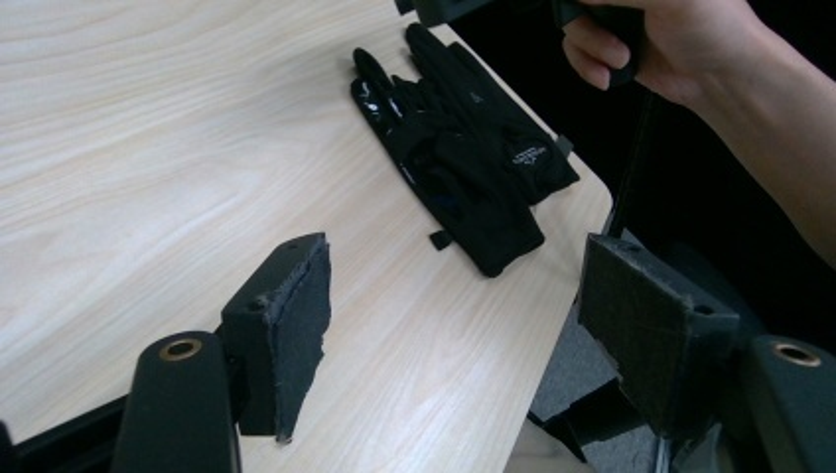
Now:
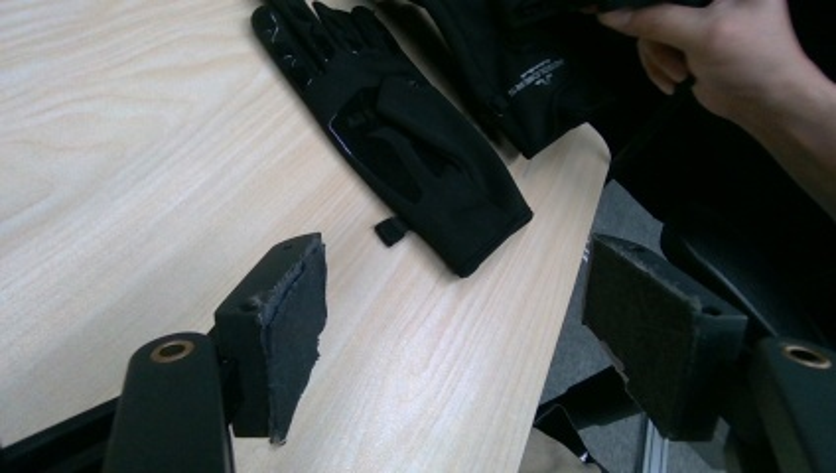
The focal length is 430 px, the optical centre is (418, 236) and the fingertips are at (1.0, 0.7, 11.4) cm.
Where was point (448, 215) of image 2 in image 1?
[482, 232]
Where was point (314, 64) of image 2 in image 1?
[392, 119]
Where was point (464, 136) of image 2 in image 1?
[494, 177]
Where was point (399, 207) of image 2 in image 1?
[447, 224]
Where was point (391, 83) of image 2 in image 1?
[444, 135]
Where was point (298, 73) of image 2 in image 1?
[381, 126]
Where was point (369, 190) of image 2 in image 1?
[427, 210]
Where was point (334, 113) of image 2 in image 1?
[404, 154]
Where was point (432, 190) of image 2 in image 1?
[471, 213]
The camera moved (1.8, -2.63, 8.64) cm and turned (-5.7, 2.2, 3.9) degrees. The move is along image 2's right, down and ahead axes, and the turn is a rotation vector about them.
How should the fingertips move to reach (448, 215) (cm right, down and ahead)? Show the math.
In image 1: (482, 232)
Lens distortion: small
Corrected for the turn = (482, 232) rotated by (5.7, -2.2, -3.9) degrees = (464, 185)
Shift in y = 185 - 215 = -30 px
Pixels from centre = 185 - 236 = -51 px
Depth = (focal length * move down - pixels from centre * move ahead) / shift = (430 * (-2.63) - (-51) * 8.64) / (-30) = (-1130.9 - (-440.64)) / (-30) = -690.26 / (-30) = 23.0 cm
Right of the camera = (x - centre x) * depth / focal length = (448 - 418) * 23.0 / 430 = 1.6 cm
Down from the camera = (y - centre y) * depth / focal length = (215 - 236) * 23.0 / 430 = -1.1 cm
From the fingertips = (right, down, depth) - fingertips = (1.6, -1.1, 23.0) - (1.0, 0.7, 11.4) = (0.6, -1.8, 11.6) cm
If I closed now, would that point be between the fingertips? no
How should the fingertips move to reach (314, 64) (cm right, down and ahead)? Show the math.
In image 1: (392, 119)
Lens distortion: small
Corrected for the turn = (392, 119) rotated by (5.7, -2.2, -3.9) degrees = (365, 74)
Shift in x = 365 - 314 = 51 px
Pixels from centre = 365 - 418 = -53 px
Depth = (focal length * move right - pixels from centre * move ahead) / shift = (430 * 1.8 - (-53) * 8.64) / 51 = (774 - (-457.92)) / 51 = 1231.92 / 51 = 24.2 cm
Right of the camera: about -5.9 cm
Down from the camera: about -9.8 cm
From the fingertips = (right, down, depth) - fingertips = (-5.9, -9.8, 24.2) - (1.0, 0.7, 11.4) = (-6.9, -10.5, 12.8) cm
If I closed now, would that point be between the fingertips? no
